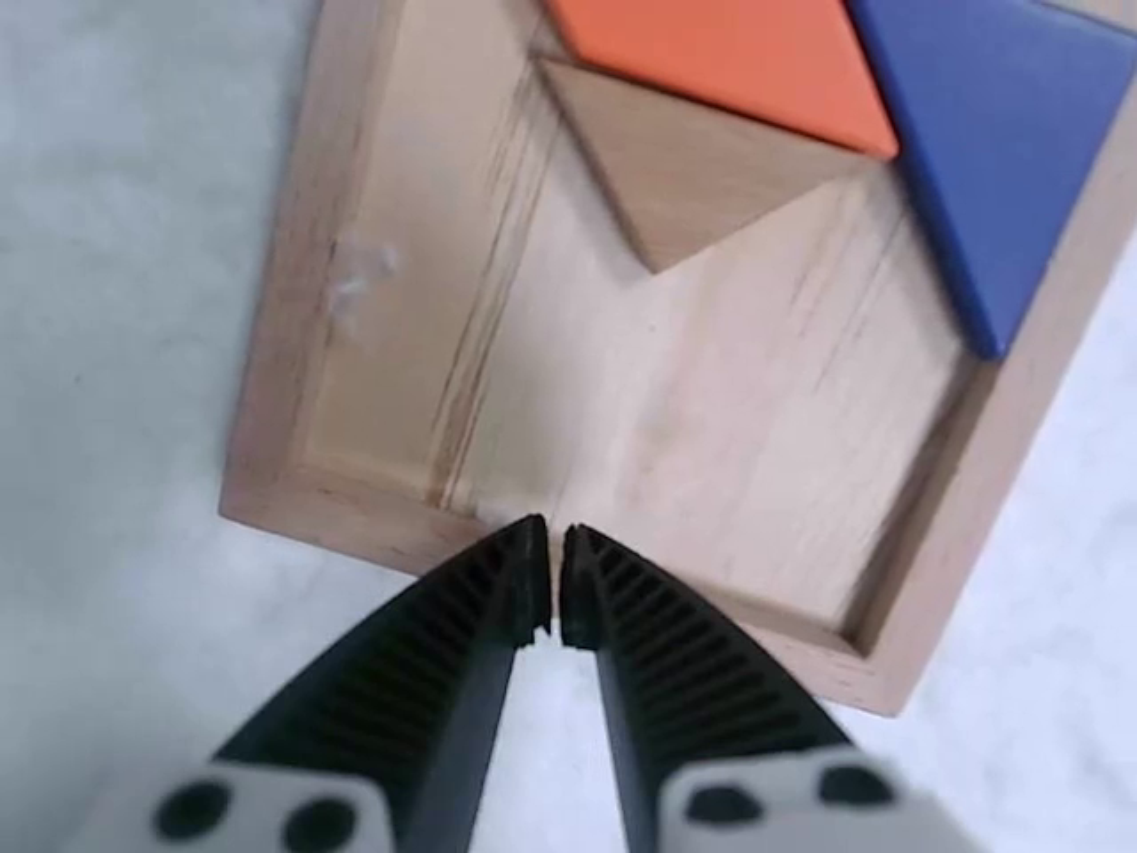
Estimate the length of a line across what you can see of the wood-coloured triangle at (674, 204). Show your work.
Physical span ≈ 2.6 cm
Edges: (653, 270), (707, 106)
Apparent span = √((707 − 653)² + (270 − 106)²) = 173 px
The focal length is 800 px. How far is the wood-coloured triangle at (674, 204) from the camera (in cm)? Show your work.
Distance from the camera = focal length × physical span ÷ apparent span = 800 × 2.6 ÷ 173 = 12.0 cm
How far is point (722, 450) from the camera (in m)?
0.14
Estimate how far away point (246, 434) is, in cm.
14.1
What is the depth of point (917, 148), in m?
0.12
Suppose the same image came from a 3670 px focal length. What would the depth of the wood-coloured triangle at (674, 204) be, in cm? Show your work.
Distance from the camera = focal length × physical span ÷ apparent span = 3670 × 2.6 ÷ 173 = 55.2 cm
